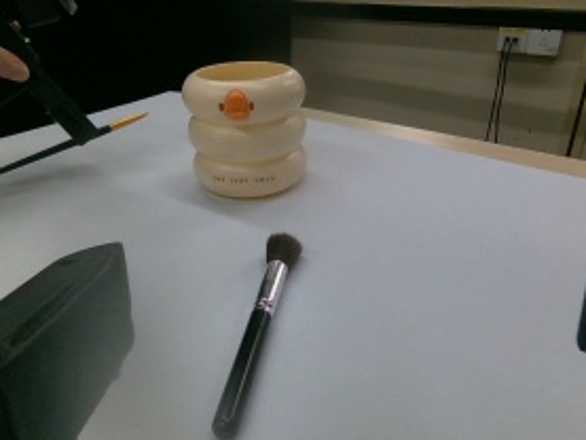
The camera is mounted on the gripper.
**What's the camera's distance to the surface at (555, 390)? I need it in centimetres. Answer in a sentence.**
The image puts the surface at (555, 390) at a depth of 20.7cm.

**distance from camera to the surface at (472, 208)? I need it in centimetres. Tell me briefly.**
The depth of the surface at (472, 208) is 36.5cm.

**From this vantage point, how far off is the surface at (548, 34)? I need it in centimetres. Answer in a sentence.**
The range from the camera to the surface at (548, 34) is 126.9cm.

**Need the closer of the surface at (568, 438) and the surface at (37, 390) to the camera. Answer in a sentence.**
Between the surface at (568, 438) and the surface at (37, 390), the one that comes first in depth is the surface at (37, 390).

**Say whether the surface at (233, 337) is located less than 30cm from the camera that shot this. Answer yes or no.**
yes

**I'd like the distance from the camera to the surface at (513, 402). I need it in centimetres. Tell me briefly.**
The surface at (513, 402) lies at roughly 20.3cm from the camera.

